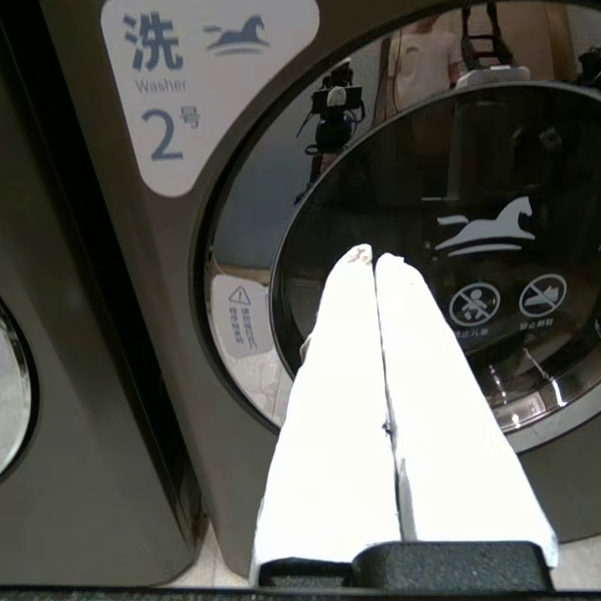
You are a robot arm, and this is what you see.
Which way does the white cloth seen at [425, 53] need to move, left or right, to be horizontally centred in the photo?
left
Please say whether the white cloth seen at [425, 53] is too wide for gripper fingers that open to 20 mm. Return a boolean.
true
